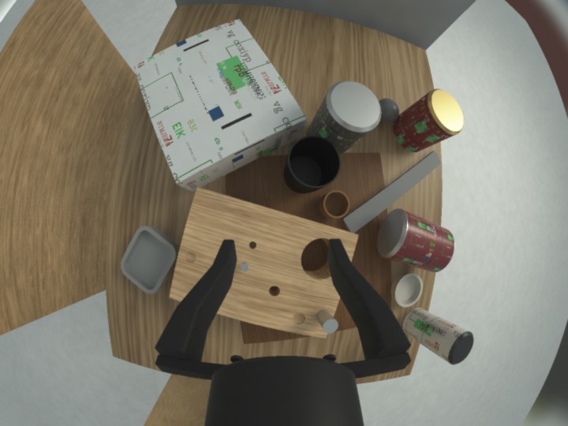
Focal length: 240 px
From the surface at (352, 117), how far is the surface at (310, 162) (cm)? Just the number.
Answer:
11.8
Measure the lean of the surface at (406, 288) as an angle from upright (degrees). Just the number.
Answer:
90
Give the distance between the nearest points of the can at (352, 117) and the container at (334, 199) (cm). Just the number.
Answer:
5.0
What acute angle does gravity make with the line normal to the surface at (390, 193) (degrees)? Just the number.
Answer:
0
